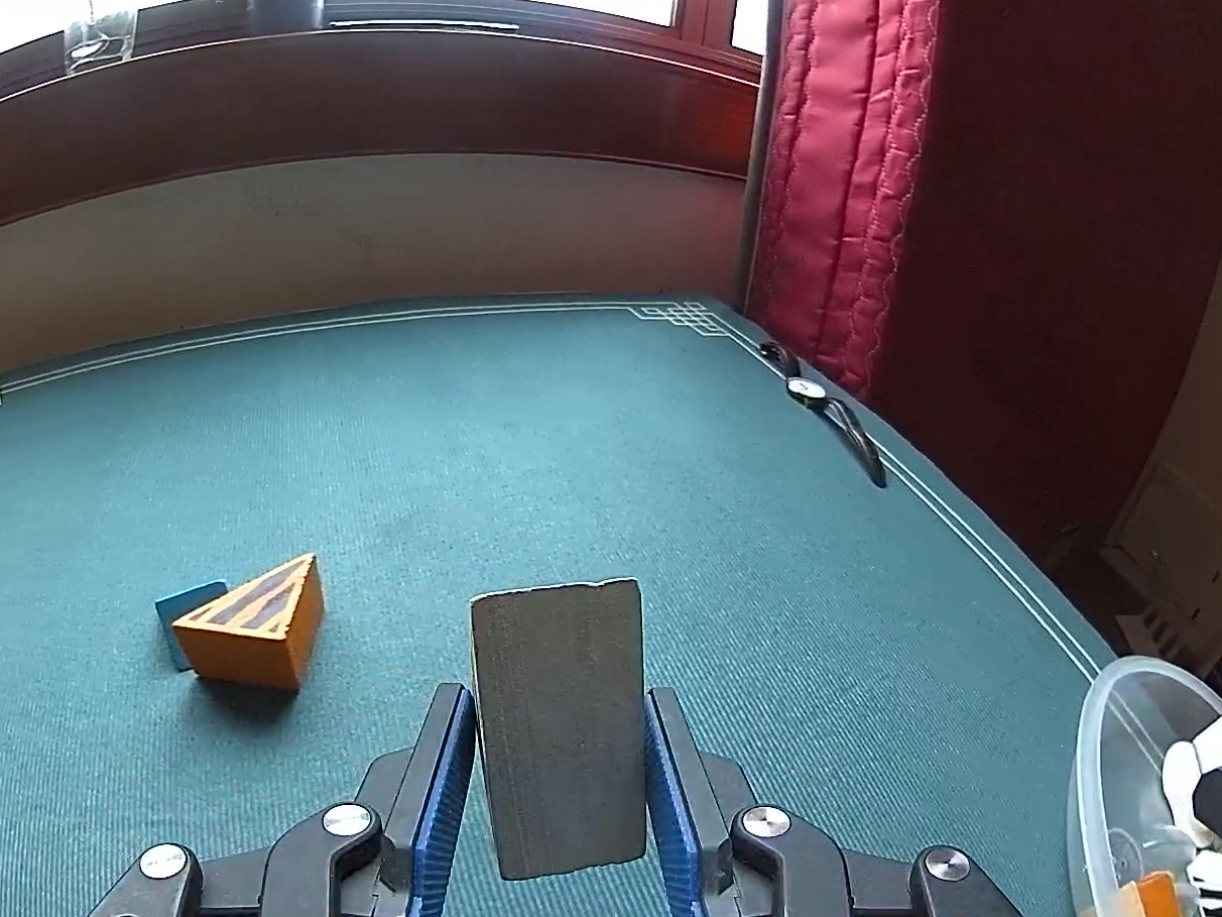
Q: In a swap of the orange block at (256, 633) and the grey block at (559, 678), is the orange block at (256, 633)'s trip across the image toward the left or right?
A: right
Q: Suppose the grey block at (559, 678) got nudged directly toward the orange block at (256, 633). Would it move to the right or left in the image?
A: left
